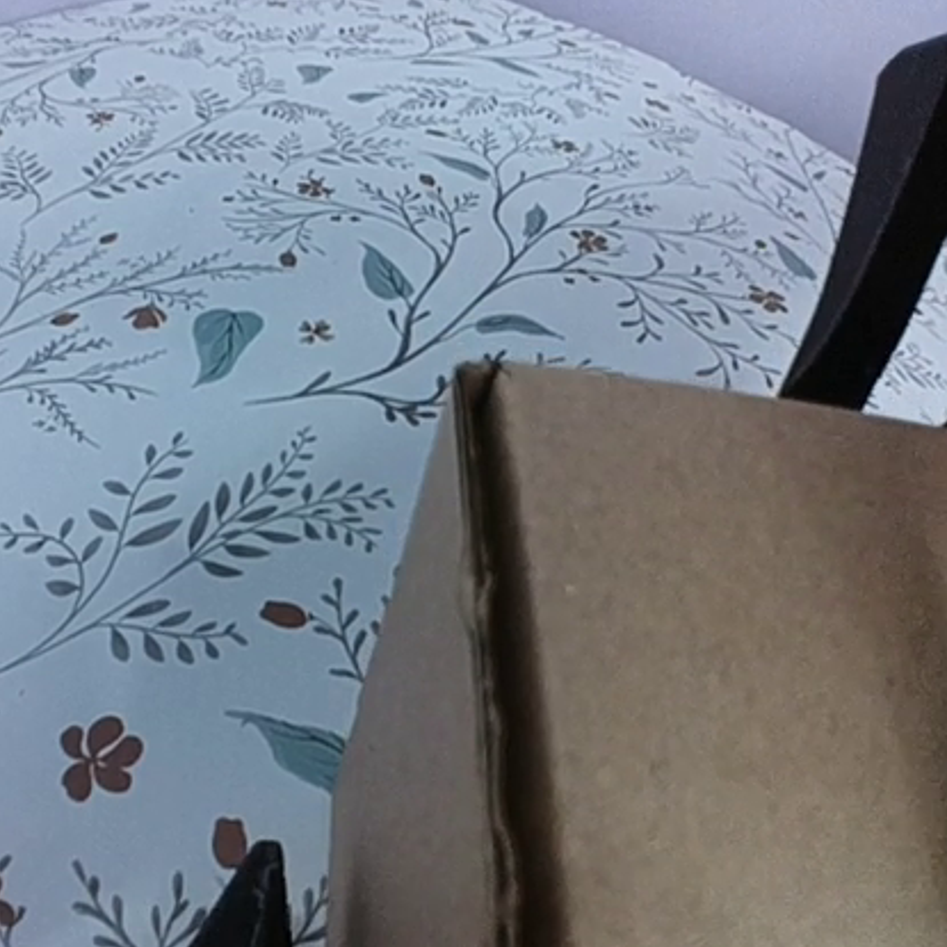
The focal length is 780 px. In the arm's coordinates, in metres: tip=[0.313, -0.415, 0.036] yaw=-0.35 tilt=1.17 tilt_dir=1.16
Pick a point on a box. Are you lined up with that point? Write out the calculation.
Box: at (731, 745)
Where the gripper would land if lowered straight down: (379, 879)
Error right in the image ≈ 0.012 m
Error up in the image ≈ -0.007 m, after correcting for the viewing angle (in raw pixels, the point is above the landing spot)
Image right, in the arm's axes = (cos(yaw), sin(yaw)) = (cos(-0.35), sin(-0.35)) = (0.939, -0.343)
Image up, in the arm's axes = (-sin(yaw), cos(yaw)) = (0.343, 0.939)
Move = error right · image right + error up · image up = 0.012 · (0.939, -0.343) + (-0.007) · (0.343, 0.939) = (0.009, -0.011) m
New position = tip + move = (0.313, -0.415) + (0.009, -0.011) = (0.322, -0.426) m
Length of the move = √(0.009² + (-0.011)²) = 0.014 m
Lined up (within 0.02 m)? 0.014 < 0.02, so yes
